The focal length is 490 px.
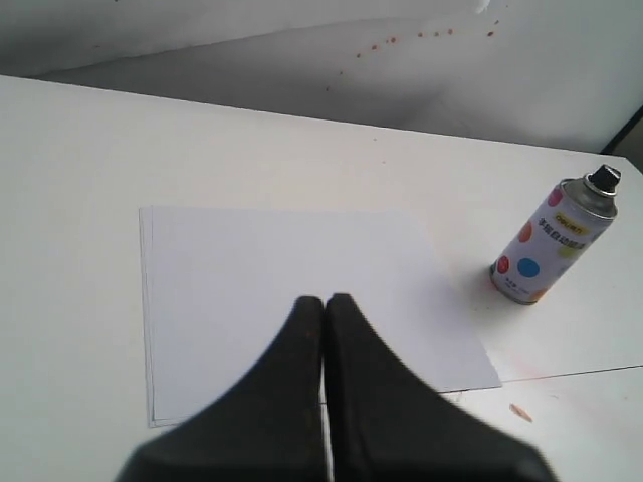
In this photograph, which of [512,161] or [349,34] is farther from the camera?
[512,161]

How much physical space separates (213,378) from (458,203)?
399mm

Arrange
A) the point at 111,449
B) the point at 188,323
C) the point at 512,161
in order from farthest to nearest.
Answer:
1. the point at 512,161
2. the point at 188,323
3. the point at 111,449

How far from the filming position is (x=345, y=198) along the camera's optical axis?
0.57m

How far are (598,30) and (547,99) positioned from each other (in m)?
0.13

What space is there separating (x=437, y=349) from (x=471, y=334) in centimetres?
4.9

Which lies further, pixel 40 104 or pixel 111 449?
pixel 40 104

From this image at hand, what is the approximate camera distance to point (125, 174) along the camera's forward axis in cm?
48.7

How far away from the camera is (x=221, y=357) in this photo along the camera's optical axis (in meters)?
0.39

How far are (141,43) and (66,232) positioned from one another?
1.049 ft

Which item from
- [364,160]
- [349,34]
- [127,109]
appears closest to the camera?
[127,109]

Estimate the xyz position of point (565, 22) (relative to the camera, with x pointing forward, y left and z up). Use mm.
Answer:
(775, -379, 305)

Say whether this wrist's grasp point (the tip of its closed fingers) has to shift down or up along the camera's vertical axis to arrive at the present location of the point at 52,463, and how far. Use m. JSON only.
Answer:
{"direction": "down", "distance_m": 0.115}

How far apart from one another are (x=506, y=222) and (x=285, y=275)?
0.33 metres

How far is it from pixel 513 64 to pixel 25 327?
77.0 centimetres

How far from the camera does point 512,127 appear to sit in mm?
916

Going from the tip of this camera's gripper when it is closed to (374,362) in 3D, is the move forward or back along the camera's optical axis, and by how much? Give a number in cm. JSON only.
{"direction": "back", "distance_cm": 3.5}

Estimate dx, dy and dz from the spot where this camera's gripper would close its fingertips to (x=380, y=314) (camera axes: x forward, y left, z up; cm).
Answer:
(34.7, -5.5, -5.8)

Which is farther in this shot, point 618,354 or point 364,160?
point 364,160

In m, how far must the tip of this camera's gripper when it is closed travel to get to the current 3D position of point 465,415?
0.06

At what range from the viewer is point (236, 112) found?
24.65 inches

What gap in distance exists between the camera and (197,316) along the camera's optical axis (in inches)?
15.89

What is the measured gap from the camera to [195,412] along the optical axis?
35.2cm

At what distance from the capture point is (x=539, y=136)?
3.123 feet

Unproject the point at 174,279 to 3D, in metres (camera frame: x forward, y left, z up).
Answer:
(0.421, 0.124, -0.051)

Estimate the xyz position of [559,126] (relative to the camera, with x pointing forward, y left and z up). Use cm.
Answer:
(94.5, -45.2, 17.7)

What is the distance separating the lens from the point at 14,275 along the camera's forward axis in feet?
1.23
